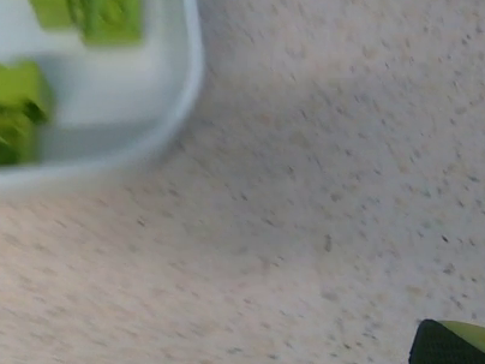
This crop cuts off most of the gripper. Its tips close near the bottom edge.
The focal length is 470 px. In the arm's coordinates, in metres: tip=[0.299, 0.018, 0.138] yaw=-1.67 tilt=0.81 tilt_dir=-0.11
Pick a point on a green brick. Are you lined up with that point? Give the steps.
Green brick: at (114, 22)
Where the gripper would land, going straight down: (179, 344)
Error right in the image ≈ -0.034 m
Error up in the image ≈ 0.161 m
Image right, in the arm's axes = (cos(yaw), sin(yaw)) = (cos(-1.67), sin(-1.67)) = (-0.099, -0.995)
Image up, in the arm's axes = (-sin(yaw), cos(yaw)) = (0.995, -0.099)
Move = error right × image right + error up × image up = -0.034 × (-0.099, -0.995) + 0.161 × (0.995, -0.099) = (0.164, 0.018) m
New position = tip + move = (0.299, 0.018) + (0.164, 0.018) = (0.463, 0.036) m
Distance to move = √(0.164² + 0.018²) = 0.165 m
Lined up (within 0.02 m)? 0.165 ≥ 0.02, so no
